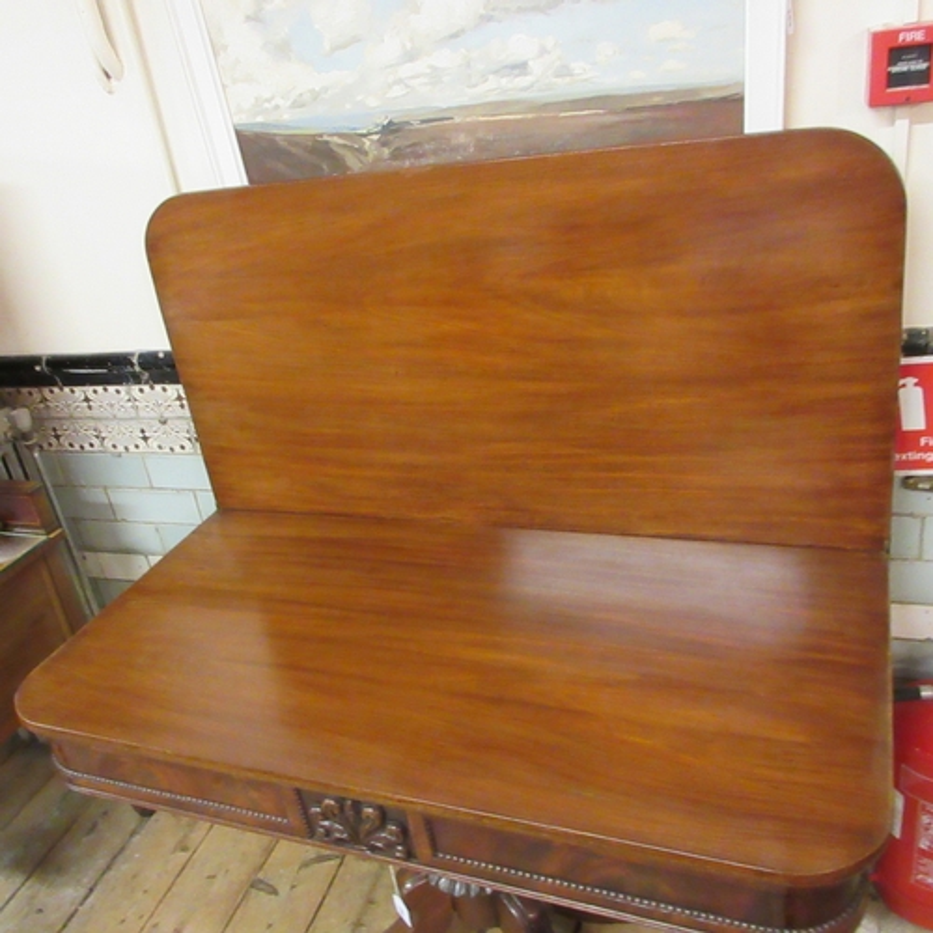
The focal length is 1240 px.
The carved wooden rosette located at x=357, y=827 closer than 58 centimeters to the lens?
no
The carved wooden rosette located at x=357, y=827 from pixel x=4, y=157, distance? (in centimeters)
123.5 centimeters
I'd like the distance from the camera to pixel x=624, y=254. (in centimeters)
155.2 centimeters
